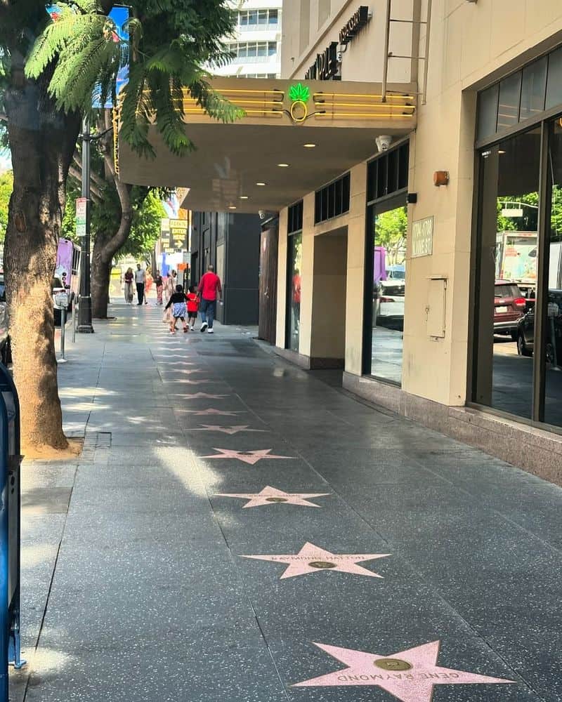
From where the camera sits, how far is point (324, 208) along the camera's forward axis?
660 inches

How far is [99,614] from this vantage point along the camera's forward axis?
169 inches

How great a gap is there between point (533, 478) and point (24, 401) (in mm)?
4621

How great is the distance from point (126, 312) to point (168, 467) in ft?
108

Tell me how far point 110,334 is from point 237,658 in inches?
828

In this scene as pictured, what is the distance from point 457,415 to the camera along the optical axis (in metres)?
9.68

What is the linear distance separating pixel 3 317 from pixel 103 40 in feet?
31.6

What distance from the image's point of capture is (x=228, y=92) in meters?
11.0

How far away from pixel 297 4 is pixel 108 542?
1624cm

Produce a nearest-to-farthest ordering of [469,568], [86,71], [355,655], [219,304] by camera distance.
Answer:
[355,655] → [469,568] → [86,71] → [219,304]

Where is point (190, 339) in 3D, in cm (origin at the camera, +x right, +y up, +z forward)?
(-244, 31, 2373)

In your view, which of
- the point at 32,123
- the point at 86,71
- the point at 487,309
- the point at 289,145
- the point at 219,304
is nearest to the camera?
the point at 86,71

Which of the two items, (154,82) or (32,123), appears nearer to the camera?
(154,82)

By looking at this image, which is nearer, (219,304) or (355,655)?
(355,655)

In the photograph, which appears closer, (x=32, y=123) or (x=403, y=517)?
(x=403, y=517)

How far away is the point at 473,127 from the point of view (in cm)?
979

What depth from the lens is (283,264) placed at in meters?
21.0

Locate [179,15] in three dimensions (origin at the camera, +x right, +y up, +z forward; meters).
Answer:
(-1.24, 4.09, 10.72)

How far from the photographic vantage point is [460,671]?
3.73 meters

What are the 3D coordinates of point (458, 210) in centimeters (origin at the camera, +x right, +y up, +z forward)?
(199, 158, 987)

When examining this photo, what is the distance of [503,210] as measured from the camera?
9.15 m

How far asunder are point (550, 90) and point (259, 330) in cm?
1705

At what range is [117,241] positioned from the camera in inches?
1182
